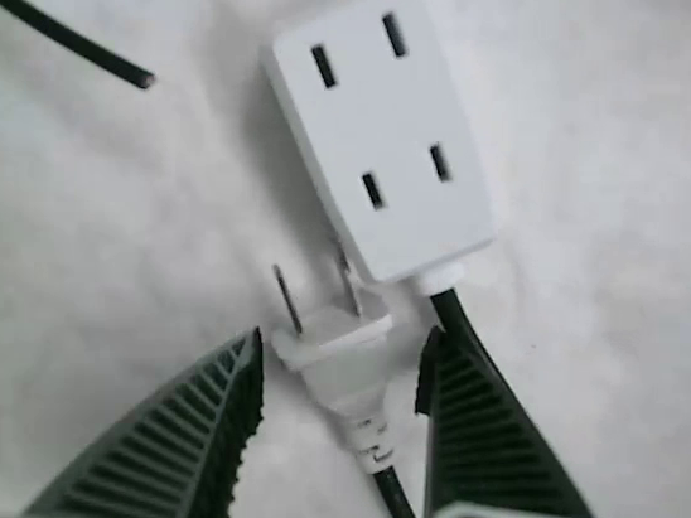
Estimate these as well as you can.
[request] The white connector block seen at <356, 68> — how long is it (metres)?
[reply] ~0.050 metres
[request] What's the minimum gripper opening that fits around the white connector block seen at <356, 68> (metres)?
[reply] ~0.028 metres
